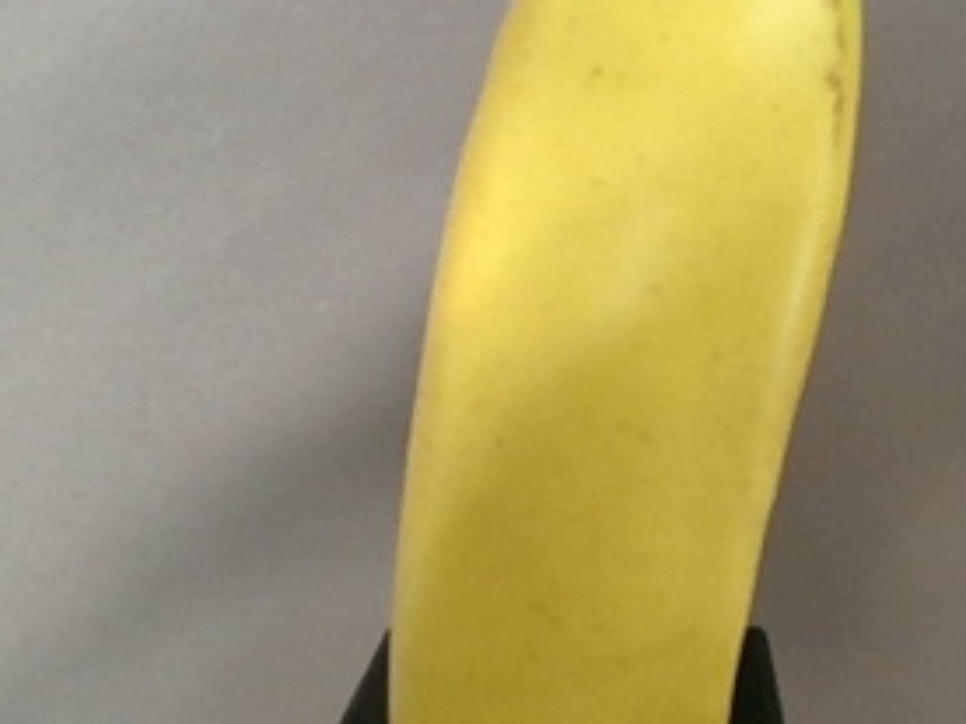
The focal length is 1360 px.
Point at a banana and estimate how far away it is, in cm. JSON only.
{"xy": [645, 211], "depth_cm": 10.3}
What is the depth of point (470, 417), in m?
0.107
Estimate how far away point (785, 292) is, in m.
0.104
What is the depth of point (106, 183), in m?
0.208
